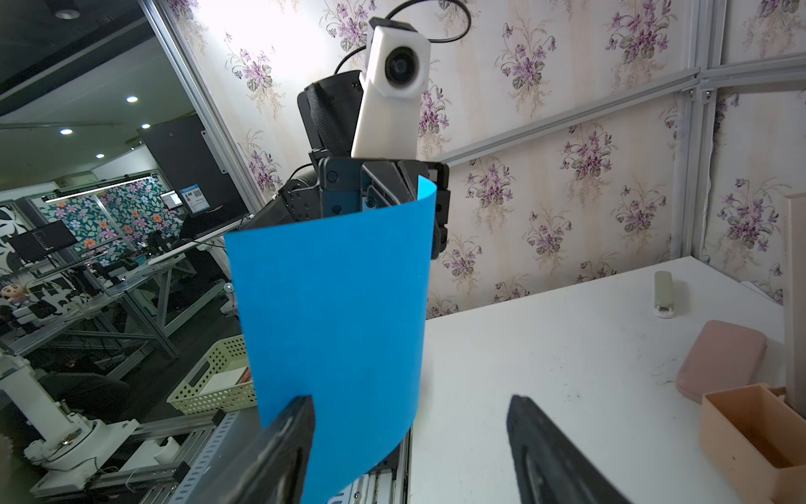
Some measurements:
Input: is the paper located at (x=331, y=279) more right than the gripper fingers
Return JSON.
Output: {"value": false}
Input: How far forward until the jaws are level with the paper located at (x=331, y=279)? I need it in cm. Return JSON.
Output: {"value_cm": 1.2}
